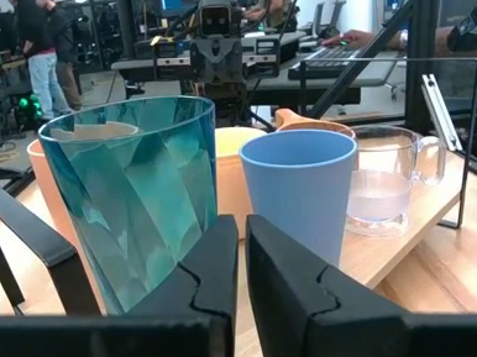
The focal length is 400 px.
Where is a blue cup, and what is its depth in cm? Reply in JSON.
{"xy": [293, 176], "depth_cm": 25.2}
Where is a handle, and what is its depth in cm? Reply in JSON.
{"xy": [430, 142], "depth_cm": 34.6}
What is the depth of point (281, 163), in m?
0.32
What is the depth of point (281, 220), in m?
0.27
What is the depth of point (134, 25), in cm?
130.6
